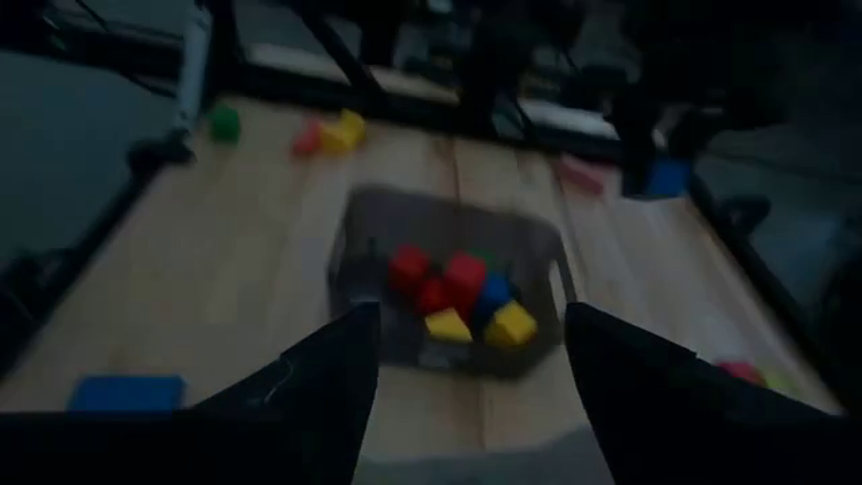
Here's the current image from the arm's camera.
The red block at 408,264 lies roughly 11.3 inches from the fingertips.
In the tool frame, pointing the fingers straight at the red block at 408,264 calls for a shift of 1.4 inches left and 4.0 inches down.
